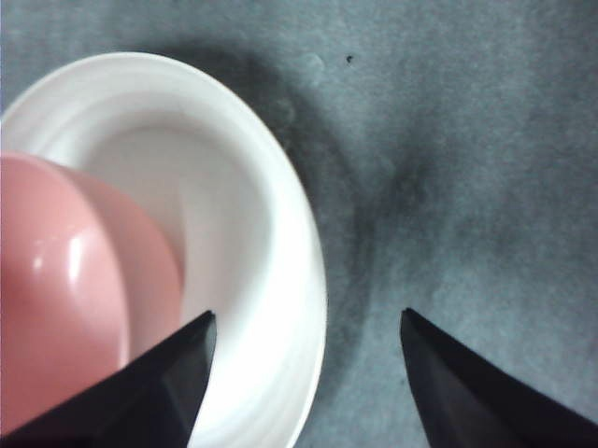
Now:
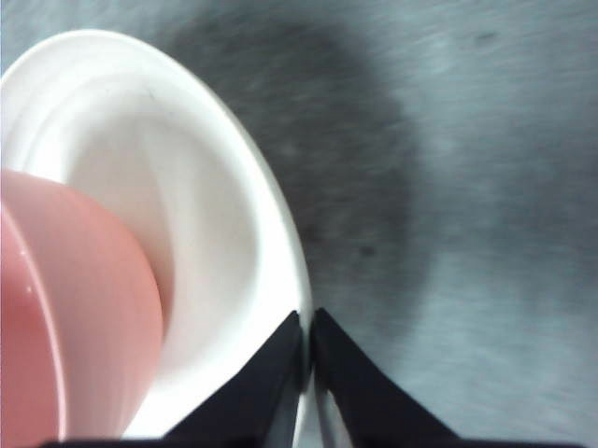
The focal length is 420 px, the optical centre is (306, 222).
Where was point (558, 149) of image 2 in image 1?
[401, 148]
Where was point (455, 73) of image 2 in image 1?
[328, 85]
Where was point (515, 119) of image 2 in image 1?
[371, 123]
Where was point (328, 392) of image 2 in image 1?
on the gripper
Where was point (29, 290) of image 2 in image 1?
out of view
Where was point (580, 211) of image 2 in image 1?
[417, 195]
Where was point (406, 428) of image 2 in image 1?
on the gripper
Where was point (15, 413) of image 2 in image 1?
out of view
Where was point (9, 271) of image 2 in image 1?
out of view
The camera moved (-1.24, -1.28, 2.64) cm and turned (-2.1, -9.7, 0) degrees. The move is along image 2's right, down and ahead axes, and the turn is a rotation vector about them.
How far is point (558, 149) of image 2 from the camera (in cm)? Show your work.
Same point in image 1: (401, 148)
Lens distortion: small
Without the rotation = (401, 148) rotated by (2.1, 9.7, 0) degrees = (481, 127)
Disparity in x = 481 - 558 = -77 px
Pixels from centre = 481 - 306 = 175 px
Depth = (focal length * move right - pixels from centre * move ahead) / disparity = (420 * (-1.24) - 175 * 2.64) / (-77) = (-520.8 - 462) / (-77) = -982.8 / (-77) = 12.8 cm
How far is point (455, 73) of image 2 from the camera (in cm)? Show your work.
Same point in image 1: (328, 85)
Lens distortion: small
Without the rotation = (328, 85) rotated by (2.1, 9.7, 0) degrees = (401, 64)
Disparity in x = 401 - 455 = -54 px
Pixels from centre = 401 - 306 = 95 px
Depth = (focal length * move right - pixels from centre * move ahead) / disparity = (420 * (-1.24) - 95 * 2.64) / (-54) = (-520.8 - 250.8) / (-54) = -771.6 / (-54) = 14.3 cm
